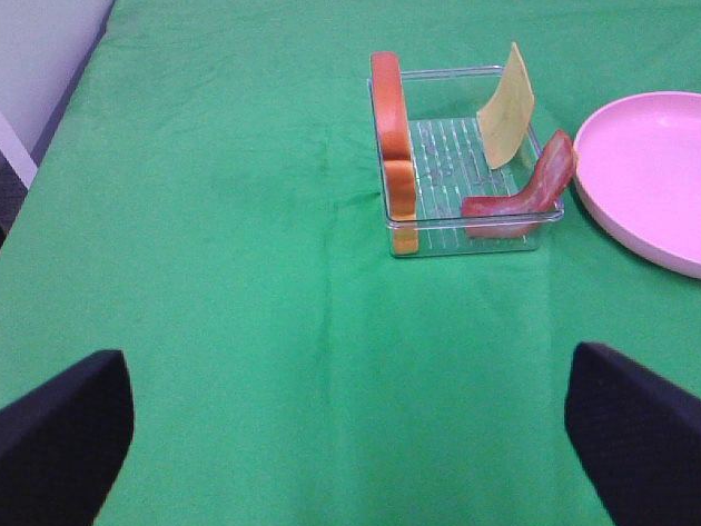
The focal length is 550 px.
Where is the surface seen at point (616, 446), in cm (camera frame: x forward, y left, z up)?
(10.5, -4.9, -3.4)

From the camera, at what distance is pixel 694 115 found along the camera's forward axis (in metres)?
0.511

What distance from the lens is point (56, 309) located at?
42.5 cm

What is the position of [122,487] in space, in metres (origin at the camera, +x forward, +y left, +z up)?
(0.346, 0.140, -0.138)

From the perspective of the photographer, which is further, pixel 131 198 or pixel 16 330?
pixel 131 198

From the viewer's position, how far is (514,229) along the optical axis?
421 mm

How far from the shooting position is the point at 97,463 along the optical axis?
4.20 inches

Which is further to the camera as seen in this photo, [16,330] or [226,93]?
[226,93]

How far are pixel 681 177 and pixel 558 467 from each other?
293mm

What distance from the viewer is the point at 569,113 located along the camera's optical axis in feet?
1.794

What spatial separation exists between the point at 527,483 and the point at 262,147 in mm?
367

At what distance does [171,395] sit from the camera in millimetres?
380

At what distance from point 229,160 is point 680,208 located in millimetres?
398

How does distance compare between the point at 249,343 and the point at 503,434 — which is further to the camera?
the point at 249,343

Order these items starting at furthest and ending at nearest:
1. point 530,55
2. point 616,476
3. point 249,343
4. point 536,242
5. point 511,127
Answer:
1. point 530,55
2. point 511,127
3. point 536,242
4. point 249,343
5. point 616,476

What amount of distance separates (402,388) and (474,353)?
0.059m

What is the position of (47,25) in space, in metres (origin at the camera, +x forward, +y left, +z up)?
(0.596, 0.332, 0.261)

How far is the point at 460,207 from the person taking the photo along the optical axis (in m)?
0.477

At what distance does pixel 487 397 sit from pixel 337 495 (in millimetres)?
117

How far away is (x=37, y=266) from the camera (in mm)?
451

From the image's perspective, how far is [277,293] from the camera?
1.406 feet

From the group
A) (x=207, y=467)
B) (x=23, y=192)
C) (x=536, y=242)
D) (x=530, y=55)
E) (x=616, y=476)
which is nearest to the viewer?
(x=616, y=476)

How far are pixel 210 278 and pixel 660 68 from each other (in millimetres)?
517
